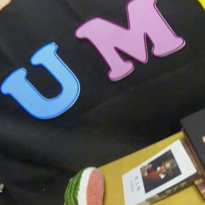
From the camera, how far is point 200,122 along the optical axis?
0.560 m

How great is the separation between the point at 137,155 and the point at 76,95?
1.361 ft

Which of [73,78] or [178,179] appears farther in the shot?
[73,78]

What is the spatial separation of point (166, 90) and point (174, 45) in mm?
238

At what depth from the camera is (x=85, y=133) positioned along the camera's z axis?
0.903 metres

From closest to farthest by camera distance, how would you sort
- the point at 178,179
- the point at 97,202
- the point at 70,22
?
the point at 178,179, the point at 97,202, the point at 70,22

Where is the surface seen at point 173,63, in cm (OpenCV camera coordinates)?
(30.1, -21.2, 75.4)

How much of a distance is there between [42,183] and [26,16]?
1025mm

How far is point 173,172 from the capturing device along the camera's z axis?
0.486m

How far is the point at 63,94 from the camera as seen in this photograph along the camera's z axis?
2.723 ft

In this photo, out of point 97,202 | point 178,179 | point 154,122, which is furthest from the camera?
point 154,122

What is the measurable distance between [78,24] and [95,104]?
425 millimetres

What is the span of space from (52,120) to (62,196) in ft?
1.832

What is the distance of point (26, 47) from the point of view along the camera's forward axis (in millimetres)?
750

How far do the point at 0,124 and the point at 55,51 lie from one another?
50.7 centimetres

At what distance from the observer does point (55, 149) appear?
35.56 inches

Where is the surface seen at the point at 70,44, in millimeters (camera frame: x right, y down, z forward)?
(-136, -289, 746)

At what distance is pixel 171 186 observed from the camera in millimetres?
449

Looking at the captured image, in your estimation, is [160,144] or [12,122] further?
[12,122]

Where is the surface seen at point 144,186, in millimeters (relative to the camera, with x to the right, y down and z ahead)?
(137, 306, 524)

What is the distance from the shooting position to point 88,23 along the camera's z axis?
0.710 meters

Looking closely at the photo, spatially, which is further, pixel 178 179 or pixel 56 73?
pixel 56 73

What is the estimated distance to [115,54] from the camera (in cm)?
75.6
